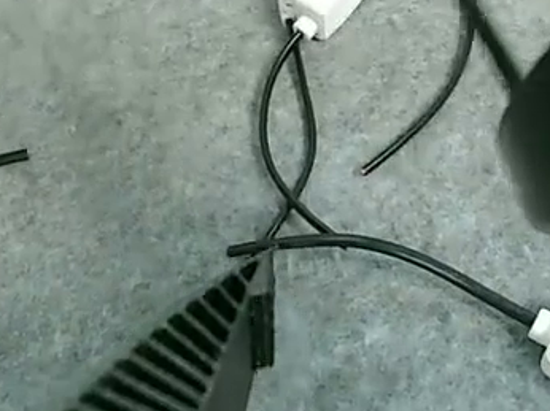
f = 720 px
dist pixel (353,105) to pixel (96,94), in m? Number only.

0.126

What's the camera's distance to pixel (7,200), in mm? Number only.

330

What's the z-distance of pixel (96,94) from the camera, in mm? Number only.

349

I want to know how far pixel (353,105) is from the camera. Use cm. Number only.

31.5

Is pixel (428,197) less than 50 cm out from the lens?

Yes.

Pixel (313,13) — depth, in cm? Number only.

31.7

